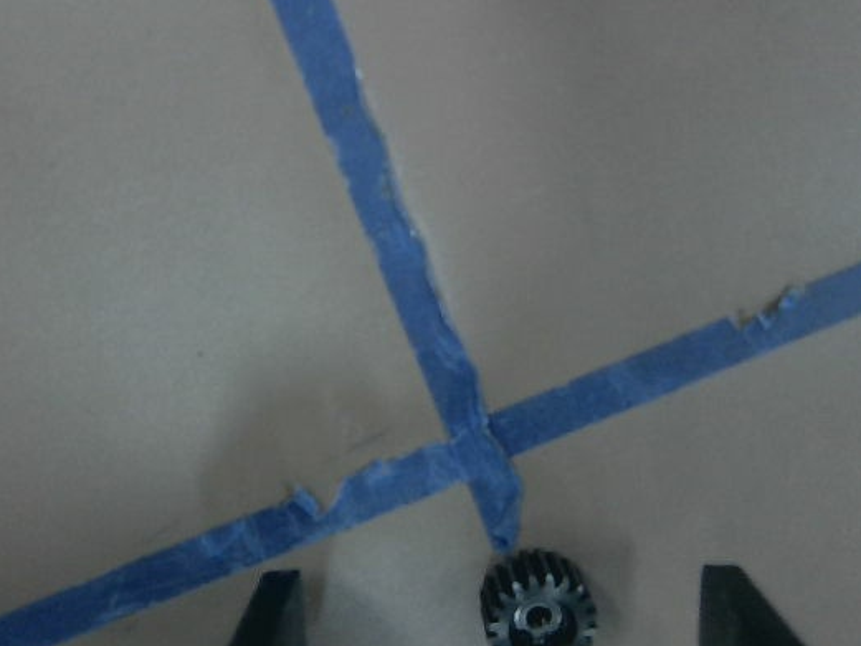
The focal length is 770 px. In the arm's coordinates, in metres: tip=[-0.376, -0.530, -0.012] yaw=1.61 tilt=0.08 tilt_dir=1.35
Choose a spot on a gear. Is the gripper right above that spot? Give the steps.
Gear: pixel (539, 613)
Where the gripper would land: (498, 595)
Error right in the picture ~ 0.007 m
Error up in the picture ~ 0.001 m
Picture right, in the arm's axes = (cos(yaw), sin(yaw)) = (cos(1.61), sin(1.61)) = (-0.039, 0.999)
Picture up, in the arm's axes = (-sin(yaw), cos(yaw)) = (-0.999, -0.039)
Move = error right * picture right + error up * picture up = 0.007 * (-0.039, 0.999) + 0.001 * (-0.999, -0.039) = (-0.001, 0.007) m
New position = tip + move = (-0.376, -0.530) + (-0.001, 0.007) = (-0.377, -0.523) m
Length of the move = sqrt((-0.001)**2 + 0.007**2) = 0.007 m
Lined up (within 0.02 m)? 0.007 < 0.02, so yes
